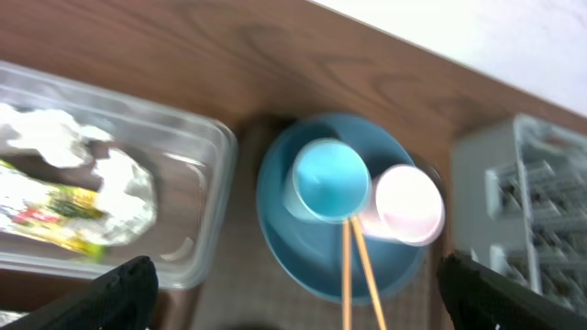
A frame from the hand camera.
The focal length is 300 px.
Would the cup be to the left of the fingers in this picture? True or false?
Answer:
False
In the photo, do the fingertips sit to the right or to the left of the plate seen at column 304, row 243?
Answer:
Left
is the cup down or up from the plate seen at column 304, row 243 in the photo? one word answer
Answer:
Up
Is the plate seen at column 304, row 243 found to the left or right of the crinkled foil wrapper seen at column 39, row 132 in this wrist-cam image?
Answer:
Right
